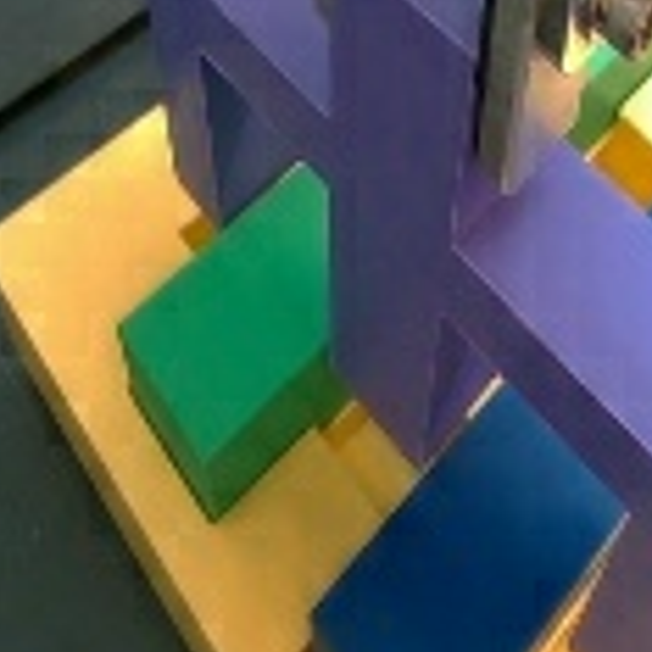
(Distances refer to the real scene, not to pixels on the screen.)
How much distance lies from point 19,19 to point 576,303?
26.9 cm

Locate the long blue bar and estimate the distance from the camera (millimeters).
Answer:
(465, 571), 193 millimeters

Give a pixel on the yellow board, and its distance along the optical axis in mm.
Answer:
(69, 281), 256 mm

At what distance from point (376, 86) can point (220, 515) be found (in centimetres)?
10.8

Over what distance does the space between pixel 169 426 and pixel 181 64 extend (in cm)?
6.5

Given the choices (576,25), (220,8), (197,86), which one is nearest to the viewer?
(576,25)

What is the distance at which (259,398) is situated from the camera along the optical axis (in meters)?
0.210

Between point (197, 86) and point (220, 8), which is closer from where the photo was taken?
point (220, 8)

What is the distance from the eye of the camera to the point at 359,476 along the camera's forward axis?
0.864 feet

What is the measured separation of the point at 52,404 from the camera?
10.86 inches

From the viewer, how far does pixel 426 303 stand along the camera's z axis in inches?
6.54

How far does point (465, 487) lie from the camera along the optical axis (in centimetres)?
20.1

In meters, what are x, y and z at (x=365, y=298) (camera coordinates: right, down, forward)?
(0.008, -0.005, 0.184)

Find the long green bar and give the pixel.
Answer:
(236, 348)

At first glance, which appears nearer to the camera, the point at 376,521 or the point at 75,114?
the point at 376,521

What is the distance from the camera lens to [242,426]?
207mm

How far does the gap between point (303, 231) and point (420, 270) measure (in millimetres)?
72

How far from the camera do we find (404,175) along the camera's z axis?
151 millimetres

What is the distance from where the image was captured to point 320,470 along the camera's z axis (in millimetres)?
233

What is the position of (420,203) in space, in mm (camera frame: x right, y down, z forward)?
(17, -16, 151)
